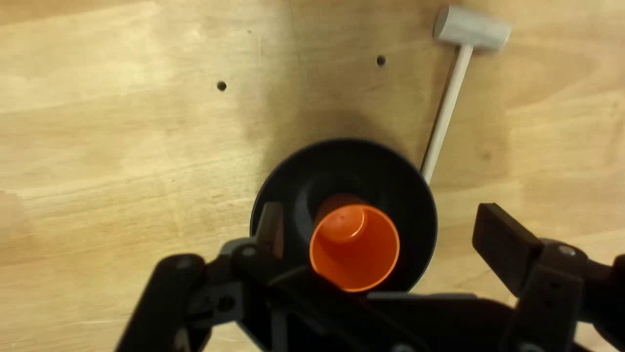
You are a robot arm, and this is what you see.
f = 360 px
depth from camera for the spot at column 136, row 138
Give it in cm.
About 36.2 centimetres.

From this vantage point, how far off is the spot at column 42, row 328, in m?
About 0.404 metres.

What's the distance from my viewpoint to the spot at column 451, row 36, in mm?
About 338 millimetres.

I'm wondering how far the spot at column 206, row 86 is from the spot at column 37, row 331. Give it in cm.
About 33.8 centimetres.

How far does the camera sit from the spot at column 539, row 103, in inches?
About 14.7 inches.

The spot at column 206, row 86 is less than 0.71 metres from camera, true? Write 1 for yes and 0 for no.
1

